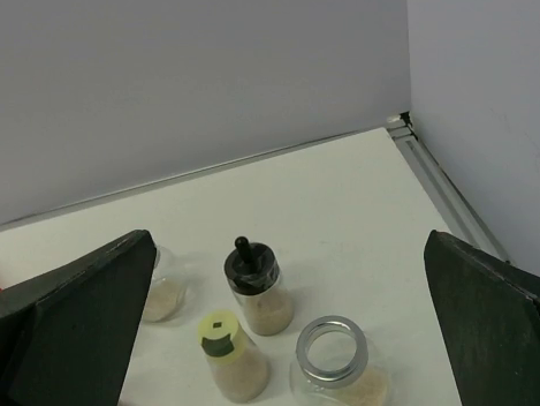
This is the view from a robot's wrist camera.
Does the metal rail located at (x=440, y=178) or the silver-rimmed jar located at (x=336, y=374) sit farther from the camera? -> The metal rail.
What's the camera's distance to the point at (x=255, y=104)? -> 83.5 centimeters.
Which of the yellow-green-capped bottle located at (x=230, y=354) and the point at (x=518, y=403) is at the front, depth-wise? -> The point at (x=518, y=403).
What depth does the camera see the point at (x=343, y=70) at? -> 81.3 centimeters.
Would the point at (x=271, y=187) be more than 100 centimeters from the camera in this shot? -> Nope.
